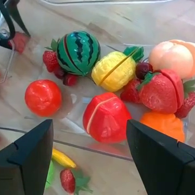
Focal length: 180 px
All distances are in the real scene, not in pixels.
Estimate the distance that separates the spot at (183, 109) and the spot at (151, 124). A rough figure will do. Reply in plain English.

My estimate is 4 cm.

Estimate the camera's range to the spot at (183, 109). A rough figure will do. Reply in plain English.

About 22 cm.

From this vantage point, how far off is the striped melon at (78, 53)? A rough figure will do. Reply in plain English.

That's 24 cm.

Which one is closer to the lens, the spot at (96, 10) or the spot at (117, 135), in this image? Reply in plain English.

It's the spot at (117, 135).

delta depth the spot at (84, 104) vs the spot at (97, 71)? A rough figure will do. Reply in plain English.

It's 4 cm deeper.

